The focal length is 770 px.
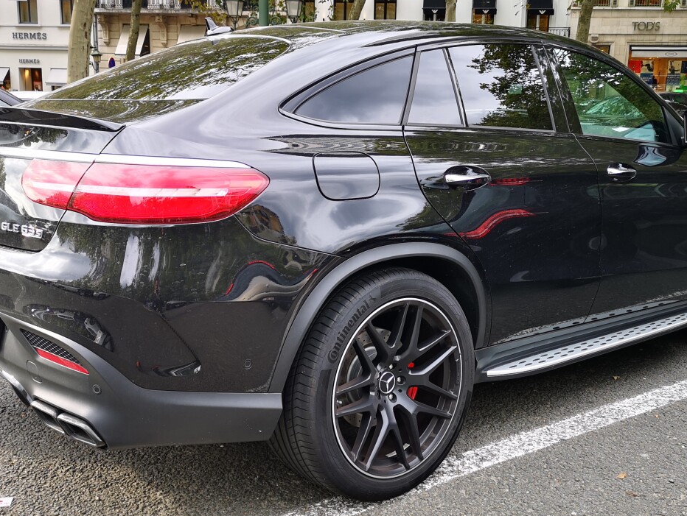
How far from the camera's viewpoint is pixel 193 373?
2266 mm

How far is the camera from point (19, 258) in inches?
92.7

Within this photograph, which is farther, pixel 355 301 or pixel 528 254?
pixel 528 254

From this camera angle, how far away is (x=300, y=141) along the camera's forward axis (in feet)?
8.00

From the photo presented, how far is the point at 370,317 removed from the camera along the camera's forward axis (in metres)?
2.52

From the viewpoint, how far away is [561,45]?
3.47 metres

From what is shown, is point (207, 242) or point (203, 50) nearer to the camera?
point (207, 242)

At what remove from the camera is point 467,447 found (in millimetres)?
3109

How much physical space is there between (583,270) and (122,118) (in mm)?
1967

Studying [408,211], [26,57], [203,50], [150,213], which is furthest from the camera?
[26,57]

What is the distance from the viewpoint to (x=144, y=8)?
3887 centimetres

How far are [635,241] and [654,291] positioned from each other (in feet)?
1.23

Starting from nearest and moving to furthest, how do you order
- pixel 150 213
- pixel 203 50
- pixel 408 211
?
pixel 150 213, pixel 408 211, pixel 203 50

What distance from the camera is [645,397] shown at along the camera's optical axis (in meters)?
3.63

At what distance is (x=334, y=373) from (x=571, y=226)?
1296 millimetres

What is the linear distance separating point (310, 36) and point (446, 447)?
162 centimetres

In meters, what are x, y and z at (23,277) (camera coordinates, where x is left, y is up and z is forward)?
(0.94, -0.06, 2.31)

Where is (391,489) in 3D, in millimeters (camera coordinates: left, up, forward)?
(-163, -792, 2654)

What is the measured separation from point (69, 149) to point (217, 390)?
2.73 feet

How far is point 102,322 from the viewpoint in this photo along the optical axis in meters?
2.18

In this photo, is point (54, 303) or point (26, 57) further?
point (26, 57)

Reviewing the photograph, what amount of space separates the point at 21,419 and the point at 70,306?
1.37 m

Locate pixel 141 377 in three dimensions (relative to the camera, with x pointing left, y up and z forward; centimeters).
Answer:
(57, -34, 222)
